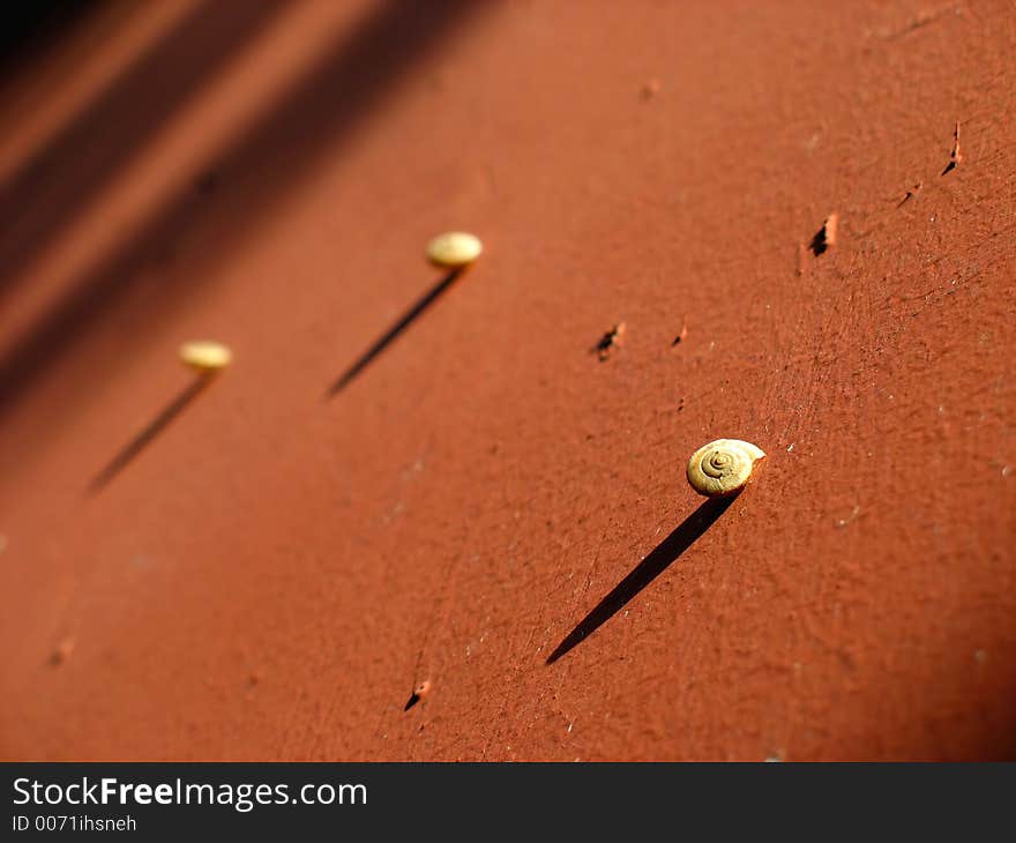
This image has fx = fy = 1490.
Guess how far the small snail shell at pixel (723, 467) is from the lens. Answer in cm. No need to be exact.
Approx. 20 cm.

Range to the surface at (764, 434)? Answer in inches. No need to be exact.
Approx. 8 in.

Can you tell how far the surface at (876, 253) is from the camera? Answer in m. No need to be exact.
Approx. 0.22 m.

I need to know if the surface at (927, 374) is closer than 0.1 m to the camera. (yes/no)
No.

